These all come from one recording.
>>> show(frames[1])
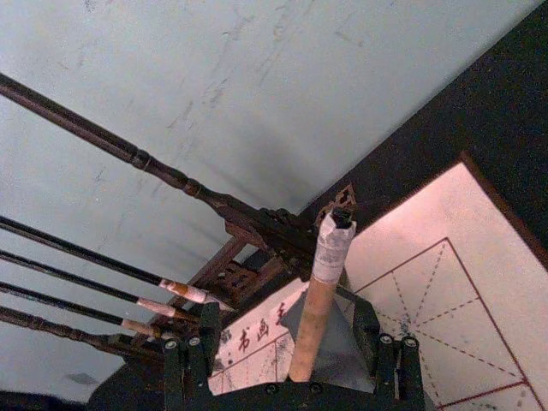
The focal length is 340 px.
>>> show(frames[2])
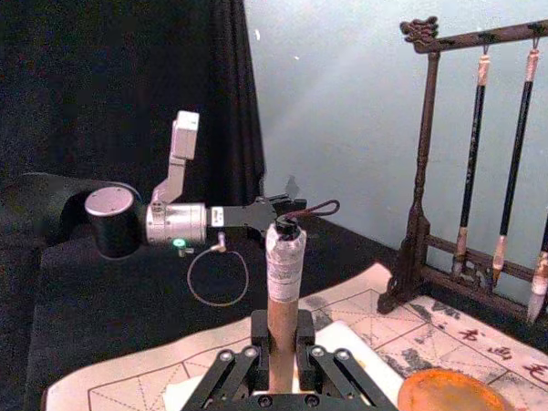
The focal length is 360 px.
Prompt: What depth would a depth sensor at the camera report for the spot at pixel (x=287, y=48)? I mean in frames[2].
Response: 34.6 inches

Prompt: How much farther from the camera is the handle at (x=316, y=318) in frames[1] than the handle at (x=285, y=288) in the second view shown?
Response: 1.6 inches

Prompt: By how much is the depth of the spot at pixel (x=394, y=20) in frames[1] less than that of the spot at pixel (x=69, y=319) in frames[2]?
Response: 8.9 inches

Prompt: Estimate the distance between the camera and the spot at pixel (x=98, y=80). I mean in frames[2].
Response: 35.2 inches

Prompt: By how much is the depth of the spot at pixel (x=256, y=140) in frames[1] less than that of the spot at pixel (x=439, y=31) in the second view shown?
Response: 7.0 inches

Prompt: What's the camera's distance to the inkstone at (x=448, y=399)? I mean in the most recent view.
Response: 13.2 inches

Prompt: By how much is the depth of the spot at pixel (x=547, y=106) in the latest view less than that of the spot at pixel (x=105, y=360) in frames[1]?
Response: 10.8 inches

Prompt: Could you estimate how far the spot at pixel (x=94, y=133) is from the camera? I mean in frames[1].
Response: 8.5 inches

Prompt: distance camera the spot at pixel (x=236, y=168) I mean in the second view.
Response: 42.6 inches

